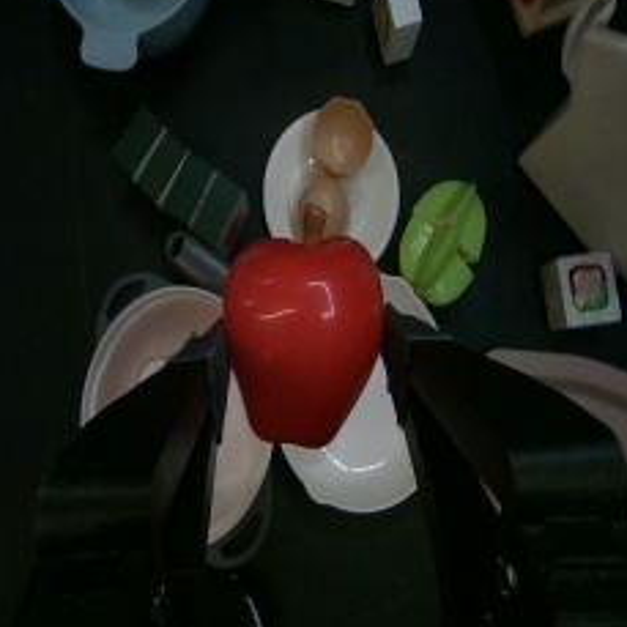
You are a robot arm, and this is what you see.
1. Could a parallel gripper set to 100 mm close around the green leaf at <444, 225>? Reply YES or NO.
YES
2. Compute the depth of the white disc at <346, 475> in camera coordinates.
284 mm
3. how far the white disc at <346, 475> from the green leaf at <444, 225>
147 mm
